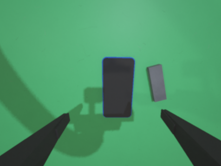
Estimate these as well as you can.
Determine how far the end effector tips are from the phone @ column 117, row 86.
about 12.6 centimeters
